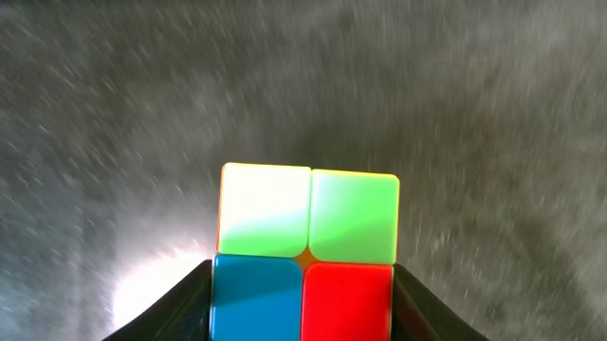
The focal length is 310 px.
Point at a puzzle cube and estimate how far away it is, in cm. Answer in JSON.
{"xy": [305, 223], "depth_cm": 8.4}
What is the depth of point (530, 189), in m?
0.19
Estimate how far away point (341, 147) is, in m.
0.19
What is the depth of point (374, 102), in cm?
19.1
